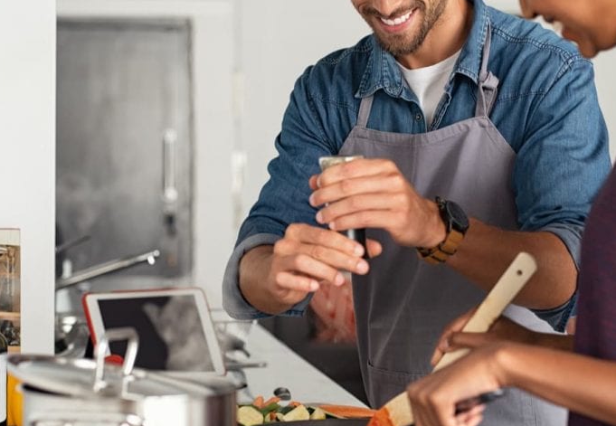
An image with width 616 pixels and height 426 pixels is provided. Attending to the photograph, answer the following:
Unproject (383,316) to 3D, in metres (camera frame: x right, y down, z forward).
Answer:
(0.14, 0.19, 2.16)

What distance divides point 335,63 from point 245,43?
3.93m

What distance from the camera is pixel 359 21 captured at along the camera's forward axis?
607 cm

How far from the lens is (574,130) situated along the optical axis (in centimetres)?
188

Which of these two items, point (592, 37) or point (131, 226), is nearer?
point (592, 37)

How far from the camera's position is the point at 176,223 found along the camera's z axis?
6125 mm

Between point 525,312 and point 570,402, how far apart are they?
992mm

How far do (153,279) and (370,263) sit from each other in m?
4.12

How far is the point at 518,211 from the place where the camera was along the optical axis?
6.54 ft

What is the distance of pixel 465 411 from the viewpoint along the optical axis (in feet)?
3.75

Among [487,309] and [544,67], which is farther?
[544,67]

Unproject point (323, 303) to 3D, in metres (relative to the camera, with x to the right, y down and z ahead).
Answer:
(0.05, 0.30, 3.75)

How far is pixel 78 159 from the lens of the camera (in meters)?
6.09

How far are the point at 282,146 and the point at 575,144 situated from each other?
0.57 m

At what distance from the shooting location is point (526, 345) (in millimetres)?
1094

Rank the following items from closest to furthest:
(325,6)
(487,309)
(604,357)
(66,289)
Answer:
(604,357)
(487,309)
(66,289)
(325,6)

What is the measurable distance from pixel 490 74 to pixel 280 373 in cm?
115

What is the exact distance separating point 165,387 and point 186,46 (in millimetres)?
4993

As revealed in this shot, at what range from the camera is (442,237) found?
167cm

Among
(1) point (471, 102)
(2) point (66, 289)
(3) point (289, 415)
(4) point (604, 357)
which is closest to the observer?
(4) point (604, 357)

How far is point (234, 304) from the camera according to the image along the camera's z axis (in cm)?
200

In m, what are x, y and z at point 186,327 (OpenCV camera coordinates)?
(-0.16, 0.15, 1.52)
